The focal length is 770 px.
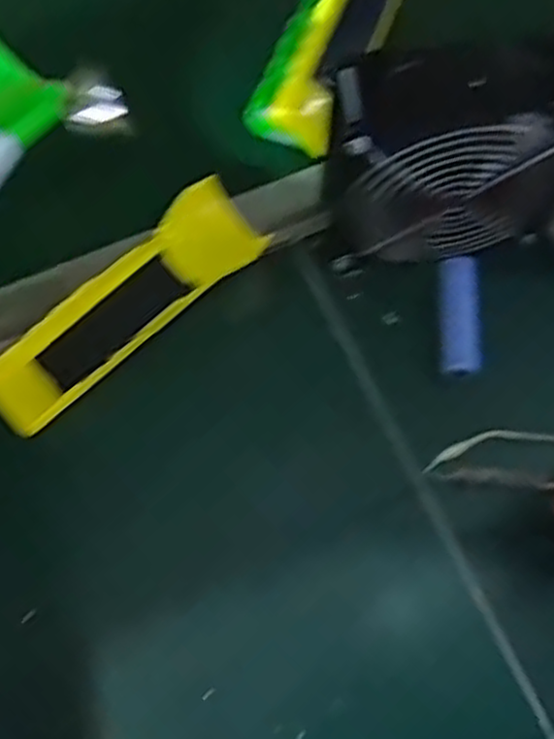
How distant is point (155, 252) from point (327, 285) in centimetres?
9.5

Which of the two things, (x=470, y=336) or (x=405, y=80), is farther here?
(x=470, y=336)

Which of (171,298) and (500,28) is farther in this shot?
(500,28)

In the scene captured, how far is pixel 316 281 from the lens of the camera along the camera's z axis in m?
0.426

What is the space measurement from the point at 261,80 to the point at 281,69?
0.018 m

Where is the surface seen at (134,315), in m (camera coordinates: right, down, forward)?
(-0.076, -0.028, 0.414)

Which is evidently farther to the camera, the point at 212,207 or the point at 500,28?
the point at 500,28

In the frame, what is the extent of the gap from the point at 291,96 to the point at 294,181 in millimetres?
48

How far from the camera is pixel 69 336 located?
0.416 m

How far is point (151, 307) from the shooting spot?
1.359 ft

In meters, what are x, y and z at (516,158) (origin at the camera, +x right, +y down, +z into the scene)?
(0.108, -0.095, 0.351)

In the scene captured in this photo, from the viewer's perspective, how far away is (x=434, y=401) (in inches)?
17.06

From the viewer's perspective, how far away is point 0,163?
360 mm

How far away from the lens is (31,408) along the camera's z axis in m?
0.396

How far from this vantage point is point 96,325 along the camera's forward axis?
417 mm

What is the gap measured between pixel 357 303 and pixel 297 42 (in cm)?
15.4

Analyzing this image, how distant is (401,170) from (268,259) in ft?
0.333

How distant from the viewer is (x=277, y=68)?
18.06 inches

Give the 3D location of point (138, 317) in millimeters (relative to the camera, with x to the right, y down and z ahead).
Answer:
(-74, -27, 414)

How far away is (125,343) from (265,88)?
178 mm

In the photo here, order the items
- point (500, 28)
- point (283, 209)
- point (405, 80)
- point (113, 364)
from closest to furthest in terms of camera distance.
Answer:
point (405, 80) < point (113, 364) < point (283, 209) < point (500, 28)

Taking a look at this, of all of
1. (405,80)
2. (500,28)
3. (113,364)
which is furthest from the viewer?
(500,28)

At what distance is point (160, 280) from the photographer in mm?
419
